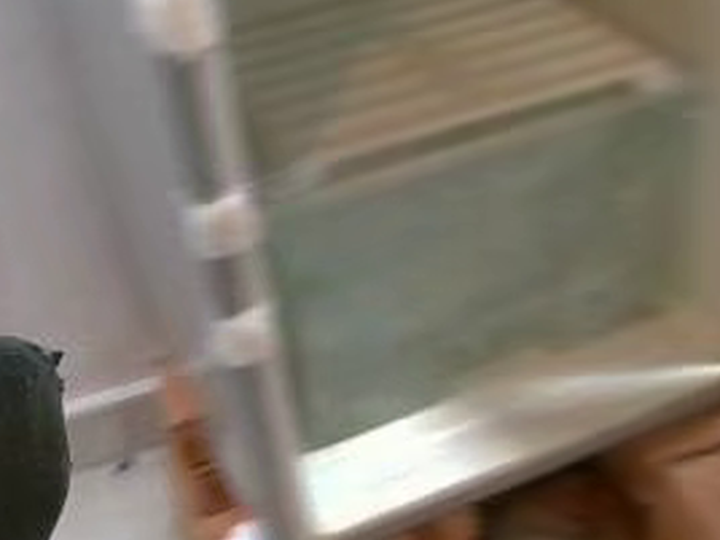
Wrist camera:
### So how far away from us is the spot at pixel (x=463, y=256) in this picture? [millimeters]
Approx. 826 millimeters

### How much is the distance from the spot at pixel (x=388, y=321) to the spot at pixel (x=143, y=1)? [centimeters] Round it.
Approx. 36 centimeters

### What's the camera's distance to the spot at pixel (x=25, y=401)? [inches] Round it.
Approx. 4 inches

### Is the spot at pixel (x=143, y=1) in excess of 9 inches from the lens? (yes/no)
Yes

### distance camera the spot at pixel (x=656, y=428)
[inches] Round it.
Approx. 35 inches

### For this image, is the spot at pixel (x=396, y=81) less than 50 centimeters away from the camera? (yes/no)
No

